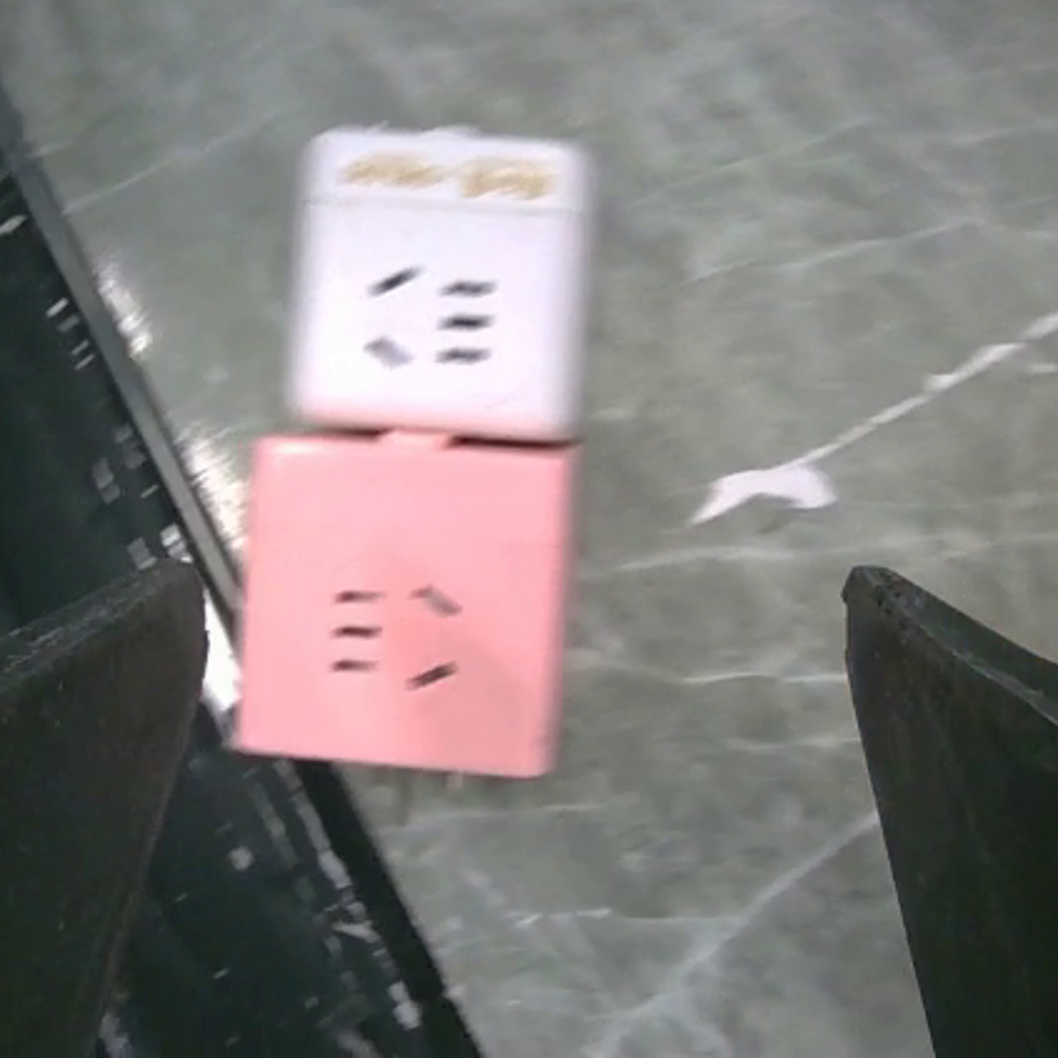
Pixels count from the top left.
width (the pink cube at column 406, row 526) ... 58 mm.
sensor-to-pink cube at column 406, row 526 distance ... 198 mm.
